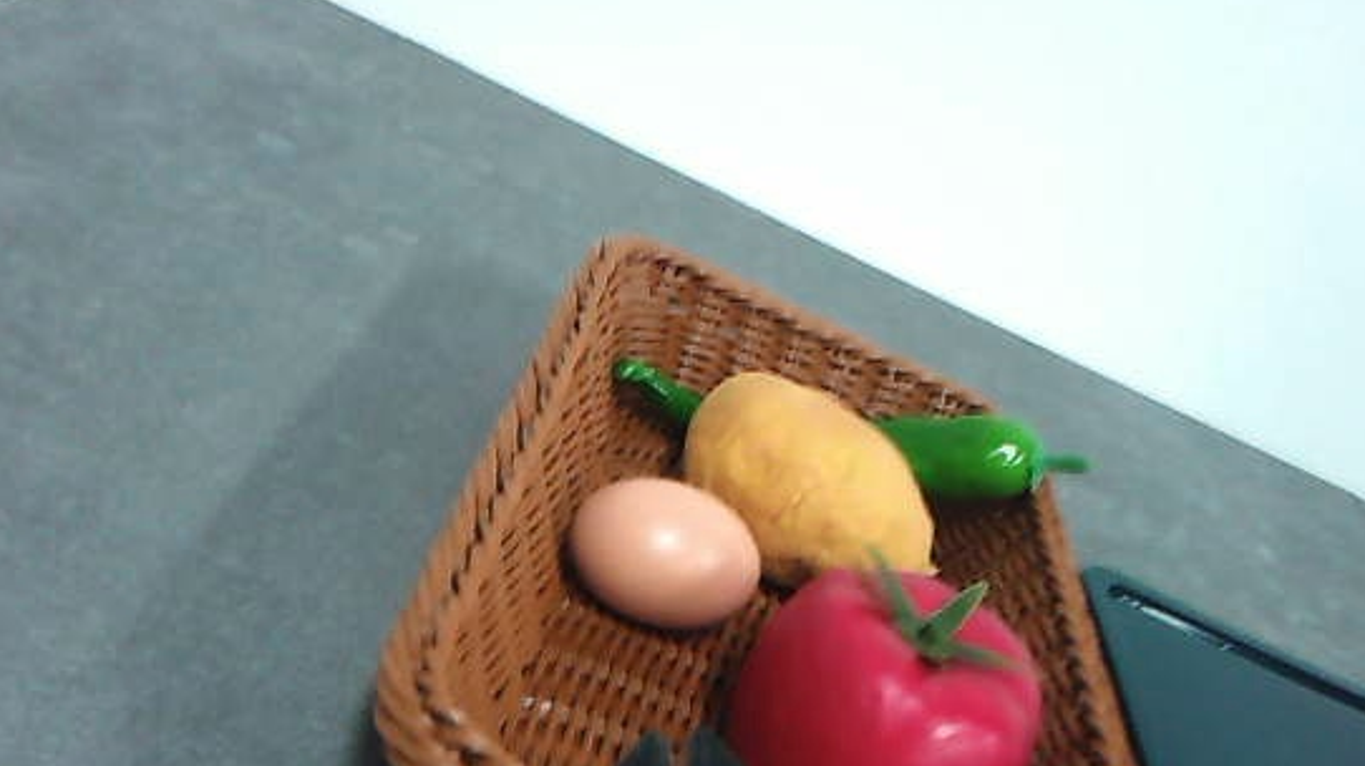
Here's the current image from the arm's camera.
Okay, the green pepper versus the pale pink fruit @ (661, 550): which one's closer to the camera? Answer: pale pink fruit
Okay, the orange-yellow fruit @ (809, 482) versus the deep-red tomato: which one's closer to the camera? Answer: deep-red tomato
What would you say the width of the pale pink fruit @ (661, 550) is? Use cm. Digits only. Answer: 5.9
